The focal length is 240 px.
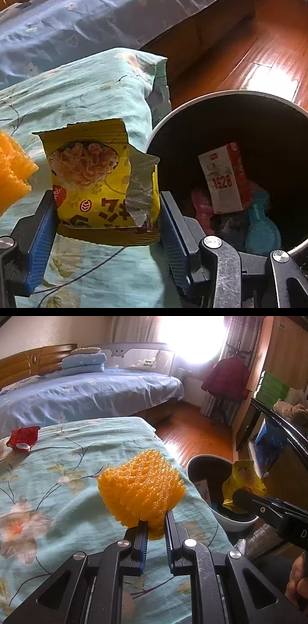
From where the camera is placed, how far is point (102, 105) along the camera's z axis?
0.285 meters

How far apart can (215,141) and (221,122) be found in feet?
0.085

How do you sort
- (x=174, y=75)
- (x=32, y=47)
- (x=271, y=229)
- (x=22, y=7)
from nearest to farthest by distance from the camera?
(x=271, y=229), (x=32, y=47), (x=174, y=75), (x=22, y=7)

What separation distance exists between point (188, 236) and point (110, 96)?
24.1 cm

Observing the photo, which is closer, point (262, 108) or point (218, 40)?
point (262, 108)

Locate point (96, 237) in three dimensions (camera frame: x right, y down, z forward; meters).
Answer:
(-0.024, 0.038, 0.103)

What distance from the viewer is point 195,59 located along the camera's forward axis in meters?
1.074

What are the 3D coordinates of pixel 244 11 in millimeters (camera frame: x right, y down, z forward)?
(630, -876, 1294)

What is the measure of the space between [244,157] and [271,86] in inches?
31.68

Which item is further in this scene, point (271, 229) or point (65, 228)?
point (271, 229)

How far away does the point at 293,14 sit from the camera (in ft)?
4.530

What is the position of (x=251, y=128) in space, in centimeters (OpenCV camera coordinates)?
(12.7, -3.0, 29.4)

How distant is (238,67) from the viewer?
1.083 m

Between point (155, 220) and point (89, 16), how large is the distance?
2.277 ft

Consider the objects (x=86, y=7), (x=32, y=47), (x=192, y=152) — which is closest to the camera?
(x=192, y=152)

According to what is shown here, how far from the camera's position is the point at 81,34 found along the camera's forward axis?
60.8cm

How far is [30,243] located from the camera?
0.073m

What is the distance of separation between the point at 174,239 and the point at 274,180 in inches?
10.76

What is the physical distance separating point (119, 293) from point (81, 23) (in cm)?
68.3

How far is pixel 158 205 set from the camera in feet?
0.351

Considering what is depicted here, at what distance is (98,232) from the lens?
0.101m

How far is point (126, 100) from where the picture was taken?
28.8cm

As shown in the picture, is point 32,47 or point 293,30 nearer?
point 32,47
